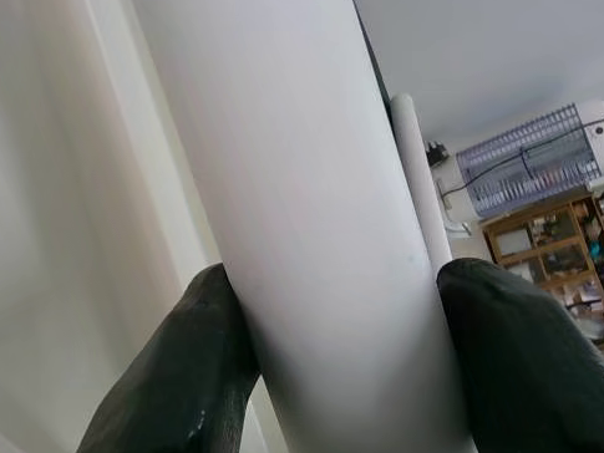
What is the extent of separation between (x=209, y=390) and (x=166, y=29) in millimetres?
52

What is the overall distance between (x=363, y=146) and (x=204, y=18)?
29 millimetres

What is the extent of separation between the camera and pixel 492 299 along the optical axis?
72 millimetres

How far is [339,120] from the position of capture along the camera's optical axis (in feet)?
0.24

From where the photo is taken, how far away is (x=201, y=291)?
0.259ft

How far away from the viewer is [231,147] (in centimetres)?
7.5

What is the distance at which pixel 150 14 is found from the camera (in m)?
0.08

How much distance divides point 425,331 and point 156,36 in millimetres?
60

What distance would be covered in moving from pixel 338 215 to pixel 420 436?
0.116 ft

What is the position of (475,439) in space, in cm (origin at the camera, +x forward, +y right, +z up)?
(7.5, 2.7, -3.3)

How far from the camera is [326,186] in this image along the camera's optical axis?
0.07m

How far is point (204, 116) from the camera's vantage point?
2.97 inches

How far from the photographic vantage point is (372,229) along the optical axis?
0.07 metres

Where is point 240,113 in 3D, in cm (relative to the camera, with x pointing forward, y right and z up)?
(7.3, -0.9, 1.6)

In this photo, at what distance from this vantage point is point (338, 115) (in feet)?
0.25

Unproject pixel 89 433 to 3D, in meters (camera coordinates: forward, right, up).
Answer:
(0.062, -0.027, -0.026)

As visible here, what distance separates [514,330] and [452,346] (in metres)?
0.01
